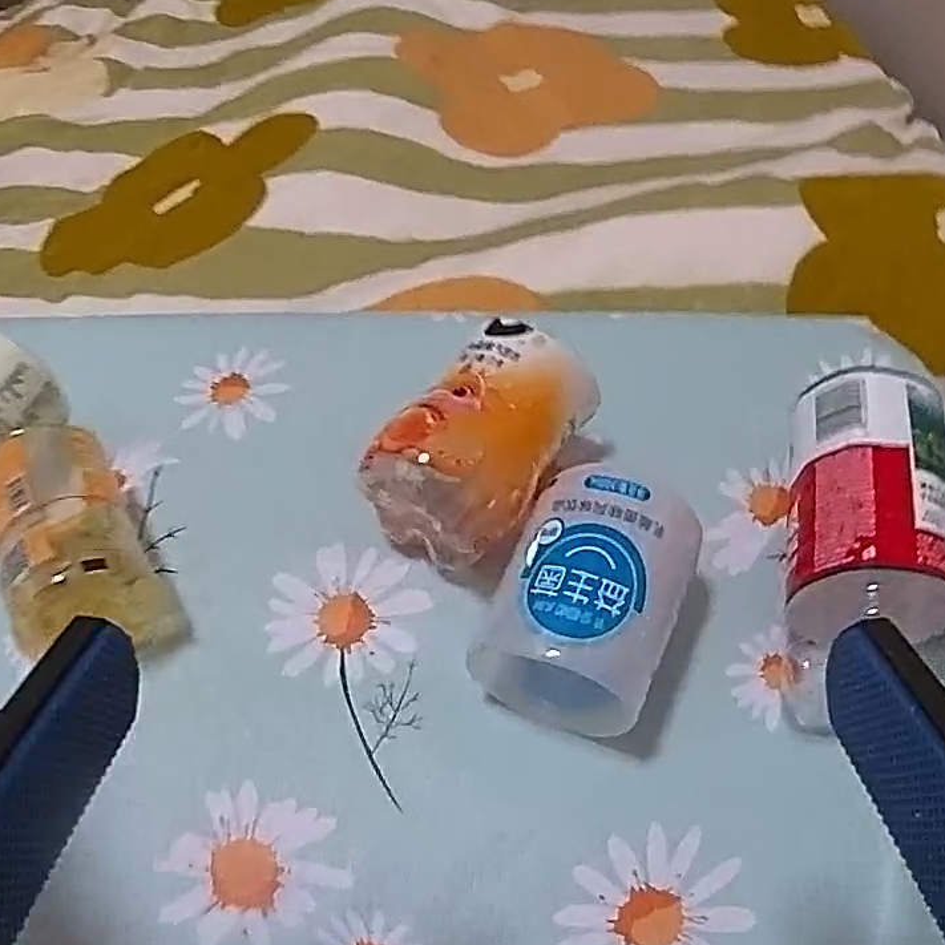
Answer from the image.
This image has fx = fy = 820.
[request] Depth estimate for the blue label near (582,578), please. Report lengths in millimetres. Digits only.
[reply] 239
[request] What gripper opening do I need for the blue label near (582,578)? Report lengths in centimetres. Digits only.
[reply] 4
